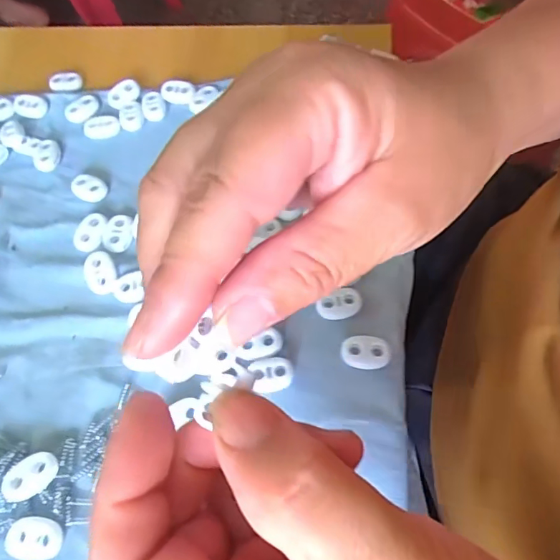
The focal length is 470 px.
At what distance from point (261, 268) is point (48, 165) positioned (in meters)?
0.23

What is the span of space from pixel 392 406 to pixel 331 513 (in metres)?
0.12

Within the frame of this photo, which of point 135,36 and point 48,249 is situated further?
point 135,36

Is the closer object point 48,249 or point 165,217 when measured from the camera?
point 165,217

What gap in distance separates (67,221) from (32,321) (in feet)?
0.20

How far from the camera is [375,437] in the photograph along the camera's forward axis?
202 mm

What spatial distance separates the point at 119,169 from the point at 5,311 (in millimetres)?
105

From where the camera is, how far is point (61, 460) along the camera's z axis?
0.20 m

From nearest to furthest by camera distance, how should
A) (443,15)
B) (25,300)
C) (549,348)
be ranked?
(549,348) < (25,300) < (443,15)

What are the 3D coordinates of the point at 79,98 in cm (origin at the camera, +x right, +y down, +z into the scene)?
(-13.3, -12.0, 30.9)

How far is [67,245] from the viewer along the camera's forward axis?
0.852 feet

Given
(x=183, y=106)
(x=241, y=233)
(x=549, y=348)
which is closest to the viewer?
(x=241, y=233)

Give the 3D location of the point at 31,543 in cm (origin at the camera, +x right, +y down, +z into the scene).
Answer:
(-10.0, 10.6, 18.8)

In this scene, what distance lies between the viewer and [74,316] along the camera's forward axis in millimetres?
238

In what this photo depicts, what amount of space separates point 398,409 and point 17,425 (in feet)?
0.57

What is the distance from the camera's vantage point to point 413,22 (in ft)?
1.80

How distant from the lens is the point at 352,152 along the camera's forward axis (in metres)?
0.12

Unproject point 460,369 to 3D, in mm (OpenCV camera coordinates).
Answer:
(91, 45, 235)

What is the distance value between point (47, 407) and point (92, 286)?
62 mm

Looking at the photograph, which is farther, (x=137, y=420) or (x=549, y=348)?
(x=549, y=348)

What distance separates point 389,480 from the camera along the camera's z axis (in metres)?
0.19

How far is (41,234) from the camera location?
0.868 feet

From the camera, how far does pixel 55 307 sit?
0.797 ft
